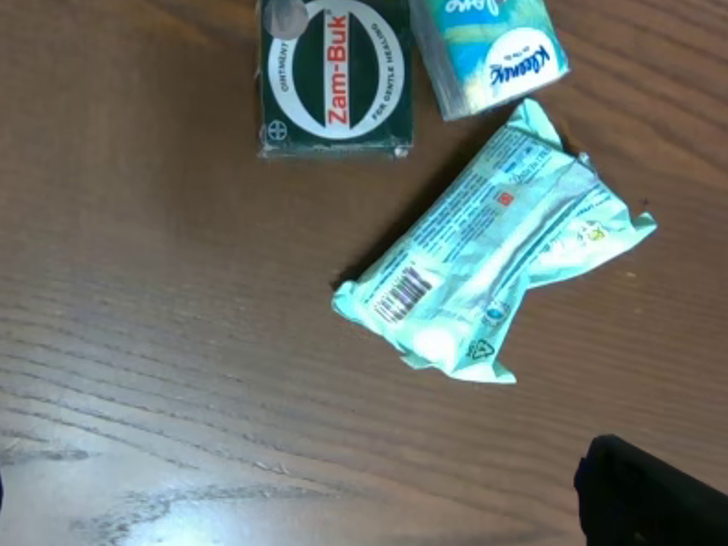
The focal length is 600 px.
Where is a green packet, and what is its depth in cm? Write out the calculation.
Location: (528, 223)
Endpoints: (404, 357), (590, 169)
Size in pixels = √((590 - 404)² + (357 - 169)²) = 264 px
Real size ≈ 10.7 cm
Depth = focal length × real size / size in pixels = 600 × 10.7 / 264 = 24.3 cm
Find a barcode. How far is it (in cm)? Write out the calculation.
Location: (410, 289)
Endpoints: (383, 316), (420, 275)
Size in pixels = √((420 - 383)² + (316 - 275)²) = 55 px
Real size ≈ 2.3 cm
Depth = focal length × real size / size in pixels = 600 × 2.3 / 55 = 25.1 cm
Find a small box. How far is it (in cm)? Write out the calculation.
Location: (337, 37)
Endpoints: (260, 74), (409, 74)
Size in pixels = 409 - 260 = 149 px
Real size ≈ 6.1 cm
Depth = focal length × real size / size in pixels = 600 × 6.1 / 149 = 24.6 cm
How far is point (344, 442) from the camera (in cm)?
26.9
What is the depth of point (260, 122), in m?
0.24
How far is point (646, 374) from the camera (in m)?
0.29
